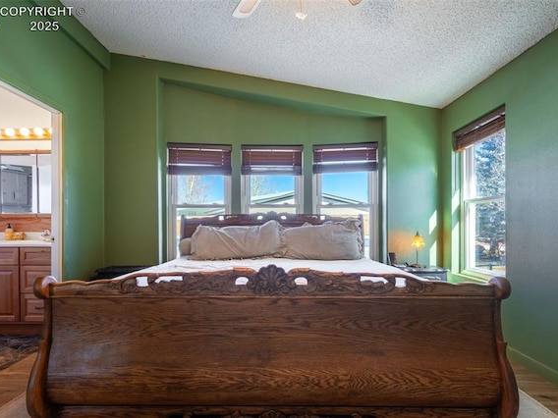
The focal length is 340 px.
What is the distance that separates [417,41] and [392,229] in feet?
6.24

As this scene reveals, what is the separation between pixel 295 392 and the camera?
58.4 inches

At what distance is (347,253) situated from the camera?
3.12 metres

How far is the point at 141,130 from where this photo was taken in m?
3.63

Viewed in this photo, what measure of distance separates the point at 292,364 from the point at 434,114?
343 cm

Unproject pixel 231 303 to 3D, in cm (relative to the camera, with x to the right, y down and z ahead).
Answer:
(-22, 43, 153)

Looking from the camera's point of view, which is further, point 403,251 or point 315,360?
point 403,251

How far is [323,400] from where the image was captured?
1487 millimetres

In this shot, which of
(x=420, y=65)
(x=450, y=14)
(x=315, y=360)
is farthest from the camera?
(x=420, y=65)

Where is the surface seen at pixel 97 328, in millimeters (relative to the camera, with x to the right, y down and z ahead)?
(-822, 542, 1519)

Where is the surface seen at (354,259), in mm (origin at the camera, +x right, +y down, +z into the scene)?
(701, 473, 3143)

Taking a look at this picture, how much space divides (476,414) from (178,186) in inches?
134

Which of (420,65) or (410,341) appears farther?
(420,65)

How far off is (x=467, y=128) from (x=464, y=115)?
0.14m

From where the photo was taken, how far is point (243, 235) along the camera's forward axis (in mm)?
3226

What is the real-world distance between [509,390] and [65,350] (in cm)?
194

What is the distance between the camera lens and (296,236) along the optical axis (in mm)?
3216

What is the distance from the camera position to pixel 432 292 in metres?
1.52

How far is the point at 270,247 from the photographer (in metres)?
3.17

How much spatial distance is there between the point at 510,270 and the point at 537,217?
54cm

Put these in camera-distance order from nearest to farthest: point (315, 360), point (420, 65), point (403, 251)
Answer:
point (315, 360) → point (420, 65) → point (403, 251)

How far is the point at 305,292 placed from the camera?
1.53 metres

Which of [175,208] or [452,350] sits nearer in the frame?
[452,350]
